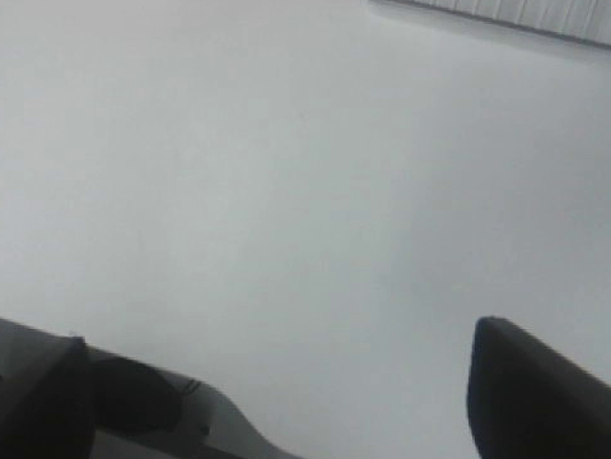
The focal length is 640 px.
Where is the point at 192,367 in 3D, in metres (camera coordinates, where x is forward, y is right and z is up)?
(0.366, -0.065, -0.079)

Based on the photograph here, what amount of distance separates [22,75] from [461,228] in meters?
0.26

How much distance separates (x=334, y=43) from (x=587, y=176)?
147 mm

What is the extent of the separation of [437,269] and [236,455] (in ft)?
1.33

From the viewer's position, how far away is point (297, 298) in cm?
35.6

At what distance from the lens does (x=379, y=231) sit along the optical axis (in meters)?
0.35

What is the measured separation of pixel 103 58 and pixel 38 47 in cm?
4.0

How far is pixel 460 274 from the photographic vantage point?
1.130 ft

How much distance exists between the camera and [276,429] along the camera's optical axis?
36.3 cm

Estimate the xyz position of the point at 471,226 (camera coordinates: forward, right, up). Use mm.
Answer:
(342, 87, 2)

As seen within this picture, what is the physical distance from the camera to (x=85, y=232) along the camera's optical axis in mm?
367

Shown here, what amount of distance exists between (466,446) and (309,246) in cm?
13.4

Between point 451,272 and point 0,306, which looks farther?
point 0,306

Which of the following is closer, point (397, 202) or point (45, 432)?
point (45, 432)

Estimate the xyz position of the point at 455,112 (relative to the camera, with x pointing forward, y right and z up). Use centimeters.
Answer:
(33.8, 7.8, 6.1)

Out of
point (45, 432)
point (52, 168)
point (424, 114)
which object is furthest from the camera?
point (52, 168)

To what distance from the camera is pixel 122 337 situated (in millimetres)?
370

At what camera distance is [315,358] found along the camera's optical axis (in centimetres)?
35.7

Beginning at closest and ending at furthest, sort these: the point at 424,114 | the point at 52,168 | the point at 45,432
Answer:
the point at 45,432
the point at 424,114
the point at 52,168

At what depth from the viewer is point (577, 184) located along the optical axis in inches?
13.17

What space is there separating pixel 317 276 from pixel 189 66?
0.14m

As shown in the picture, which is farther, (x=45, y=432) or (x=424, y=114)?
(x=424, y=114)

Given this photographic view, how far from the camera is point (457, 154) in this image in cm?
34.0
